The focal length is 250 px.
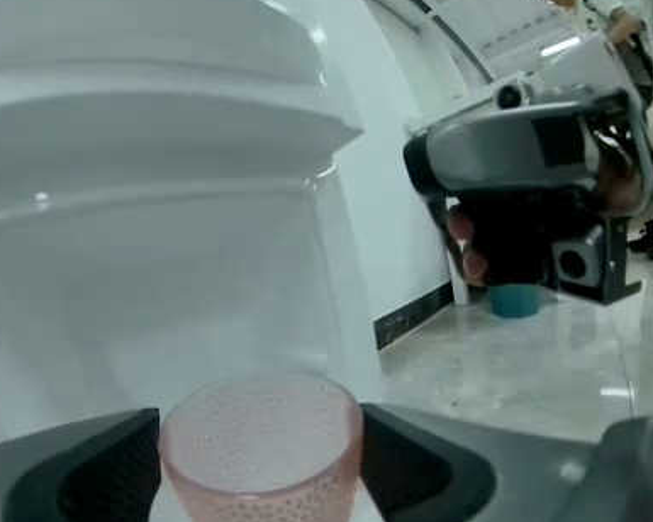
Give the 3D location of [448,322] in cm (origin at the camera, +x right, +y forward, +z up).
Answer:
(44.6, 91.7, -21.4)

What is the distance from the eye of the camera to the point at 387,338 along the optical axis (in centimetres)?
79.4

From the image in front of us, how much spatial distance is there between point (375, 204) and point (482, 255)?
69.3 cm

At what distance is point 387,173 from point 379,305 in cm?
45.1

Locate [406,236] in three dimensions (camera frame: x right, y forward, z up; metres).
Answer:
(0.280, 0.923, 0.086)

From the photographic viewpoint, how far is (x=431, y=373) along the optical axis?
61.7cm

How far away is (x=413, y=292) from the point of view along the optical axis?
91.8 cm

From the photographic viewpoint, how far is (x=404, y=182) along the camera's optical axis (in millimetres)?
963

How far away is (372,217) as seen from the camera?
0.800 metres

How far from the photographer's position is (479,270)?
15.5cm

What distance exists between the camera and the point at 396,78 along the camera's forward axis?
1.115m

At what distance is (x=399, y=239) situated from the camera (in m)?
0.887

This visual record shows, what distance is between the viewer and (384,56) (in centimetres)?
109.9

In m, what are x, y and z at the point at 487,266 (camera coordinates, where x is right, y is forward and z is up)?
(0.099, 0.153, -0.003)
